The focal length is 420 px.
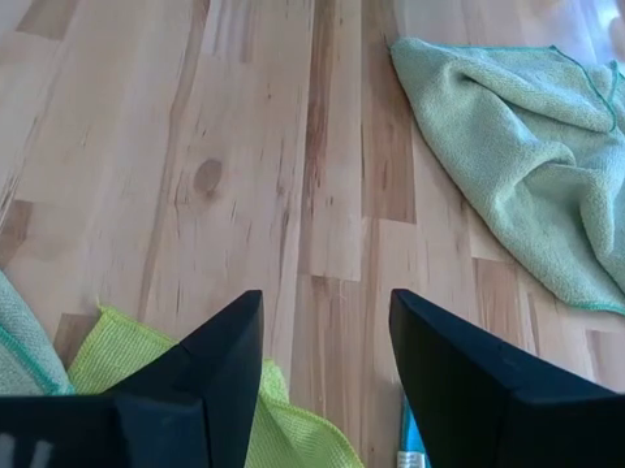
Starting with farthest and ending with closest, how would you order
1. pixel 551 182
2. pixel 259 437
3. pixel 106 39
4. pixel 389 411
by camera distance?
1. pixel 551 182
2. pixel 106 39
3. pixel 389 411
4. pixel 259 437

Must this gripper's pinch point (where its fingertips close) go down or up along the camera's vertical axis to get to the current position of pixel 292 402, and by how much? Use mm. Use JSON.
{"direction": "down", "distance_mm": 79}

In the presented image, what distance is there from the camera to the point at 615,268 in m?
0.330

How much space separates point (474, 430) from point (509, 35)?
46.3 cm

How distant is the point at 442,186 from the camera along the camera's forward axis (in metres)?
0.335

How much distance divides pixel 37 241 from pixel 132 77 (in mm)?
133

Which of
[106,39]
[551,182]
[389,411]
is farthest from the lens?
[551,182]

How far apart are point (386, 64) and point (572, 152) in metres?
0.177

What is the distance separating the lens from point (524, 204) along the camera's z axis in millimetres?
334

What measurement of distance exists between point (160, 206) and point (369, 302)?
14.8 cm

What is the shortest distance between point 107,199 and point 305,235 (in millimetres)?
128

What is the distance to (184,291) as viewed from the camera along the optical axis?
248mm

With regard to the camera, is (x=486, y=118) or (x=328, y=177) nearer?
(x=328, y=177)

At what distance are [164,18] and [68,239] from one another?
0.190 m

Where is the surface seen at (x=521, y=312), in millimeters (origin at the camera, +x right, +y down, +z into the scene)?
(150, 57, 312)

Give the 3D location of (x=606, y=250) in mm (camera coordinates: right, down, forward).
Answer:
(224, 13, 333)

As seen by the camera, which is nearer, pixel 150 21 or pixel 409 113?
pixel 150 21

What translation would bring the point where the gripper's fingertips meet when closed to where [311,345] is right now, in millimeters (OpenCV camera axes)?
(-6, 49, 149)

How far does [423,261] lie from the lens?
0.304m

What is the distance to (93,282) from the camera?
0.771ft

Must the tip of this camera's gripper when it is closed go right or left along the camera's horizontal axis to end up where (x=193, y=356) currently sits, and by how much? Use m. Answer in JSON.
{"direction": "left", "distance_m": 0.025}

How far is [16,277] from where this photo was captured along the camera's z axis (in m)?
0.224

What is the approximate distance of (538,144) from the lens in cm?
33.7

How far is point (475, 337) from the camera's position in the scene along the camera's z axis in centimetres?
7.8

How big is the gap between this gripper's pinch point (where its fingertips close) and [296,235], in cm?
17.5

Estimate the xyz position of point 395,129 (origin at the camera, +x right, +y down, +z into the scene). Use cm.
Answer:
(6.6, -8.4, 34.3)
